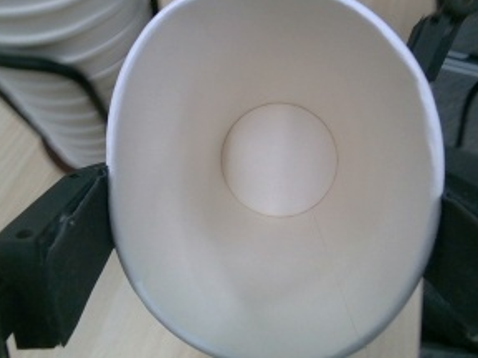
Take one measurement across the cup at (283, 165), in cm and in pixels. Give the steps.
Physical size ~ 7.4 cm
Endpoints: (108, 165), (442, 165)
Apparent size = 442 - 108 = 334 px
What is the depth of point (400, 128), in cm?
8.4
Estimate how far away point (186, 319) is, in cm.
8.3
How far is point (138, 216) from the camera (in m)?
0.091
